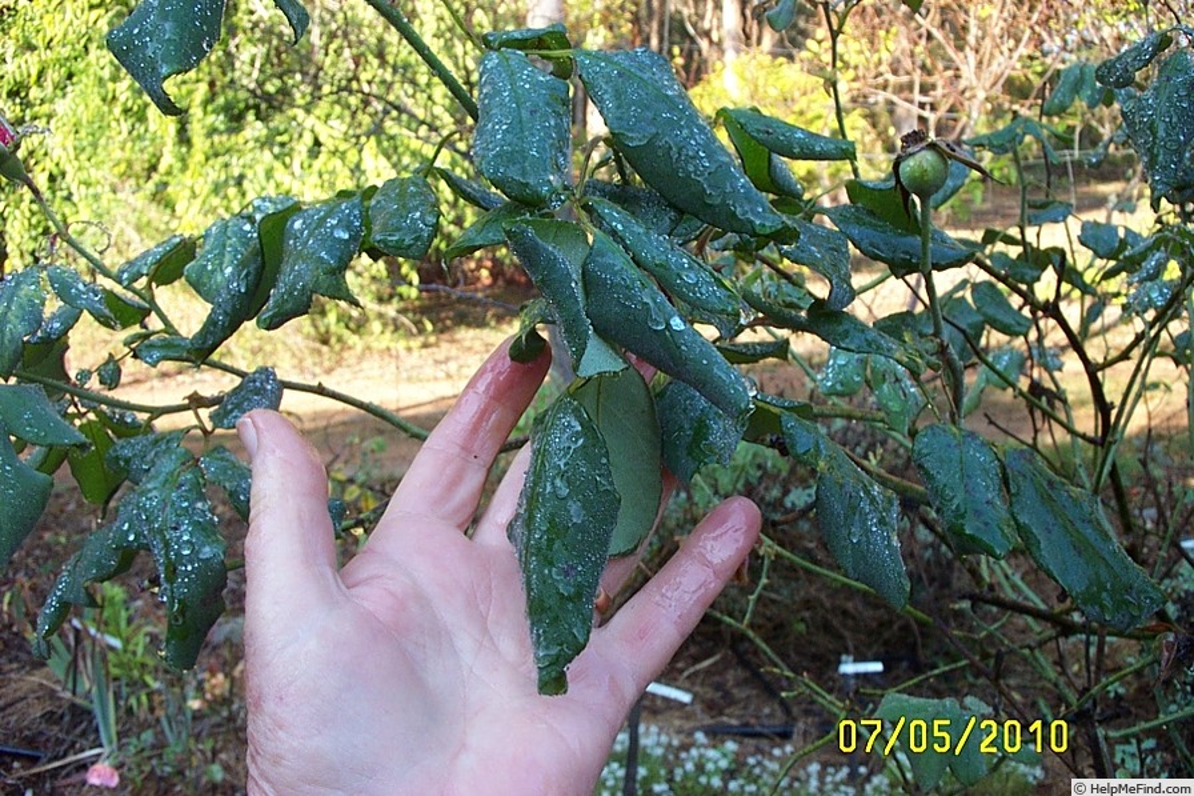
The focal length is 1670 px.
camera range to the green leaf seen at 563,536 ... 17.7 inches.
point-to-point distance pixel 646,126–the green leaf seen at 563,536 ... 4.7 inches.
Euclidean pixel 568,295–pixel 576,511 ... 2.4 inches.
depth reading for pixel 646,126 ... 18.6 inches.
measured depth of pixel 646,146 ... 18.6 inches.
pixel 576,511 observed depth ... 17.8 inches.
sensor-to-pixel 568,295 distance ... 17.0 inches.
